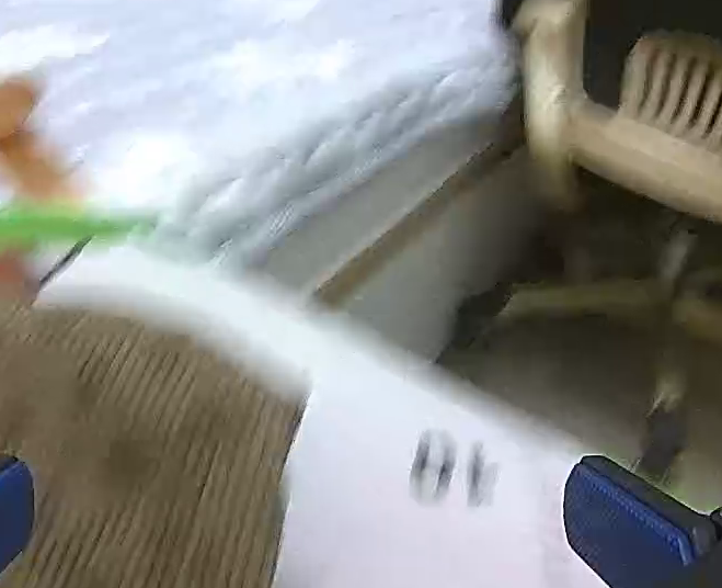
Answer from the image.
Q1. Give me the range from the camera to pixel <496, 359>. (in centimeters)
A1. Depth: 125 centimeters.

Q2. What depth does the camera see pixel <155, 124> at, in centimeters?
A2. Somewhere near 57 centimeters.

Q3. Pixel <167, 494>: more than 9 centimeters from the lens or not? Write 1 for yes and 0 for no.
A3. 1

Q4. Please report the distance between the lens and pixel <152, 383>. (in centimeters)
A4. It's about 22 centimeters away.

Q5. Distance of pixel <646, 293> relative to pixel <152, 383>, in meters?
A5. Approximately 1.10 meters.

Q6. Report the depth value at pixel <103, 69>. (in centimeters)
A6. I'd say 68 centimeters.

